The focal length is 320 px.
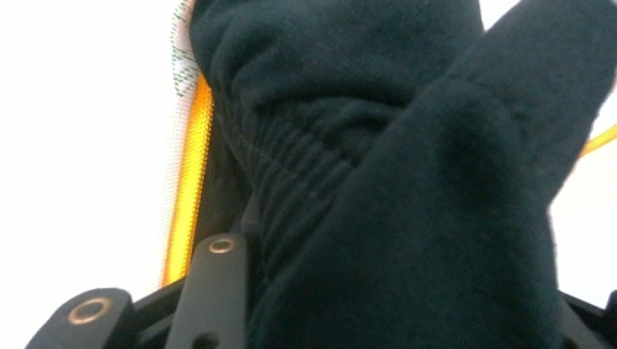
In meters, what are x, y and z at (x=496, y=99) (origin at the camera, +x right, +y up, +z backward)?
(0.041, 0.016, -0.068)

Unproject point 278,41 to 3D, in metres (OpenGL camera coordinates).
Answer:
(-0.008, 0.035, -0.083)

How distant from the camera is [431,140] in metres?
0.066

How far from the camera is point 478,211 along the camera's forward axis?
62 mm

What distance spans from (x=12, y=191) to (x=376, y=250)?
0.142 metres

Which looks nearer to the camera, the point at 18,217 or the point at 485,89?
the point at 485,89

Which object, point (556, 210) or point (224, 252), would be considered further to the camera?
point (556, 210)

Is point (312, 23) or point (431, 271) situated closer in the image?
point (431, 271)

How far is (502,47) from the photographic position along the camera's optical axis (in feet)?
0.240

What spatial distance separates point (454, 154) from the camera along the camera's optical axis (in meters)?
0.065

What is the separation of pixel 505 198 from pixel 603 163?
0.269 m

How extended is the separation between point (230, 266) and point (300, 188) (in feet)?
0.085

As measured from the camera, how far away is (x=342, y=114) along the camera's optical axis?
7.8 centimetres

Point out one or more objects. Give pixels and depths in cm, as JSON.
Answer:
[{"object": "garment", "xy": [379, 181], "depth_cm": 6.7}]

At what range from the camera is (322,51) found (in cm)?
8.1

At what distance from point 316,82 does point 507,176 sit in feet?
0.157

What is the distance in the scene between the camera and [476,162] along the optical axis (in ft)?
0.212

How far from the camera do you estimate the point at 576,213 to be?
0.750 ft
